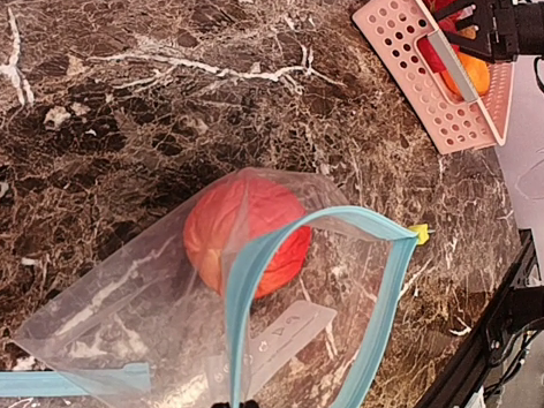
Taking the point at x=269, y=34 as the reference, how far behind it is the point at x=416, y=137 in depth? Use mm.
108 mm.
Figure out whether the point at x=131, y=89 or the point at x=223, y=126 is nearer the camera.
The point at x=131, y=89.
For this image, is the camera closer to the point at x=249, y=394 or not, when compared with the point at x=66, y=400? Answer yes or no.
No.
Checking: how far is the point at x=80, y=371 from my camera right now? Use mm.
177 mm.
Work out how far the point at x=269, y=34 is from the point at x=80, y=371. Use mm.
284 mm.
